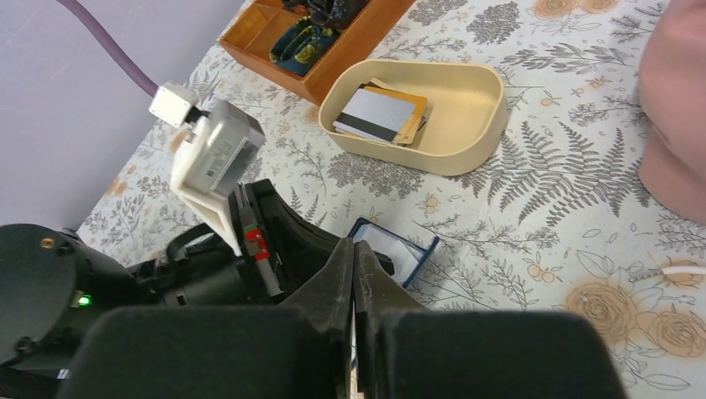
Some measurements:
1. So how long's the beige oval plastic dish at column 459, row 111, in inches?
7.6
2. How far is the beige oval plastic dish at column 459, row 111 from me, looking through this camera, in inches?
14.2
